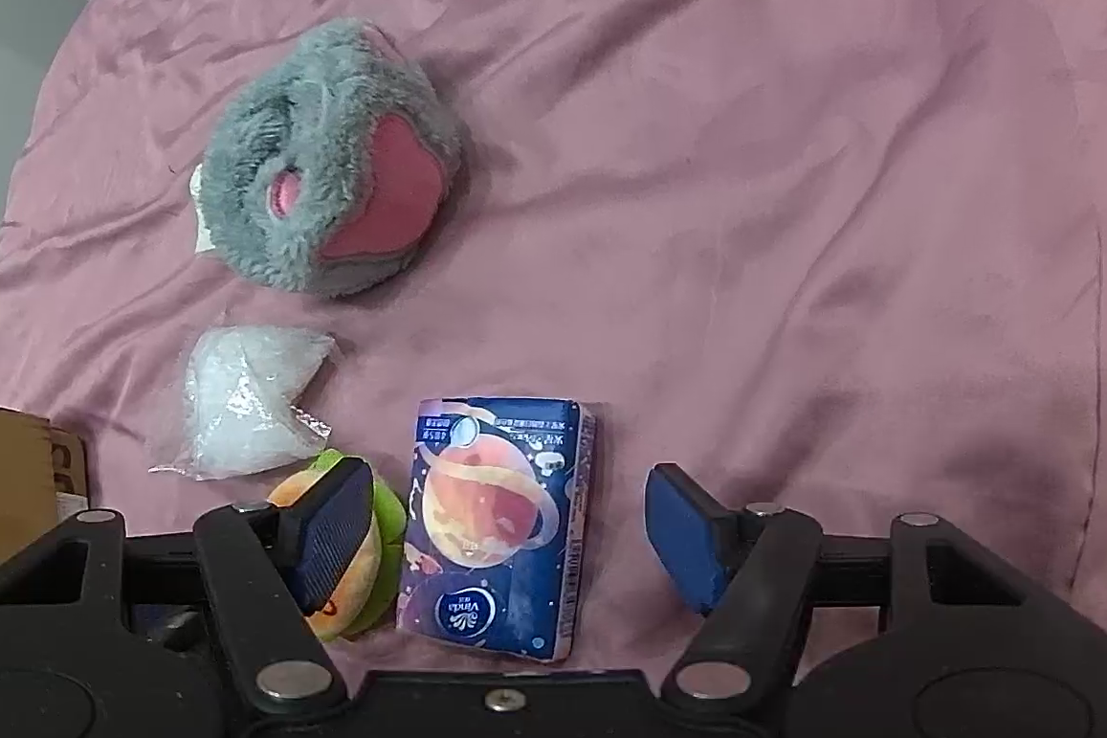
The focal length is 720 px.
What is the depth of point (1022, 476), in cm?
13.1
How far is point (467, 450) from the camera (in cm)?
19.8
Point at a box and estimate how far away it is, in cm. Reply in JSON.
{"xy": [503, 467], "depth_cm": 19.1}
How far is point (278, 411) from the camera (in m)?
0.23
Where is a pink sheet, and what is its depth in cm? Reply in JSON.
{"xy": [828, 10], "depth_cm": 20.2}
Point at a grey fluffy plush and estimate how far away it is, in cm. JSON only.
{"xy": [312, 113], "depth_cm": 21.5}
